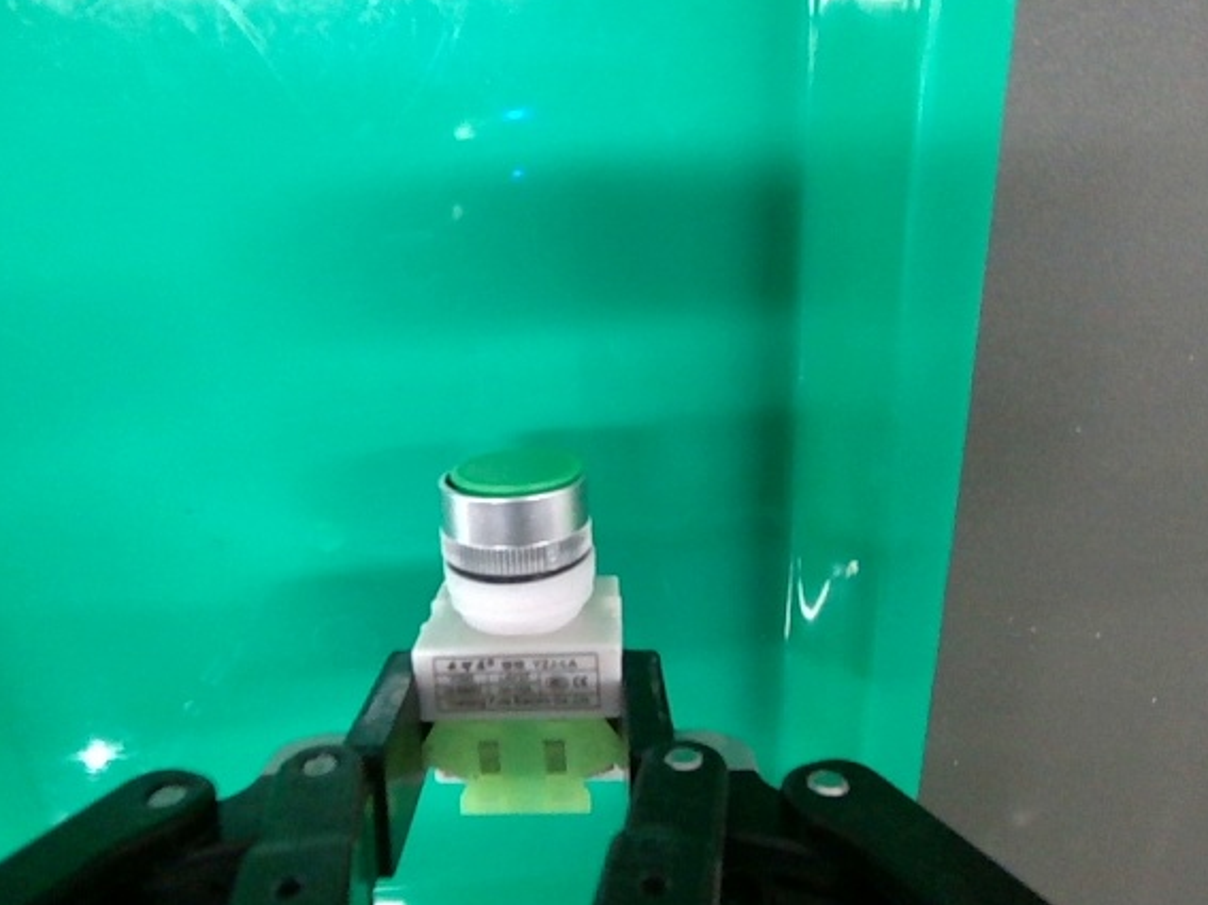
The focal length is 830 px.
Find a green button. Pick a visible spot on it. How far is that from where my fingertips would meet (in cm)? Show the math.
Where the fingertips would meet: pixel (525, 734), depth ≈ 16.4 cm
Green button: pixel (520, 471), depth ≈ 15.1 cm
Forward = object depth - fingertip depth = 15.1 - 16.4 = -1.3 cm
Right of the fingertips ≈ 0.0 cm
Down from the fingertips ≈ -5.3 cm
Straight-line distance = sqrt(forward^2 + right^2 + down^2) = sqrt((-1.3)^2 + 0.0^2 + (-5.3)^2) = 5.5 cm
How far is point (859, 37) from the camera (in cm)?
14.1
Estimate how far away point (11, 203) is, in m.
0.159
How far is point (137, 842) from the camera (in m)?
0.099
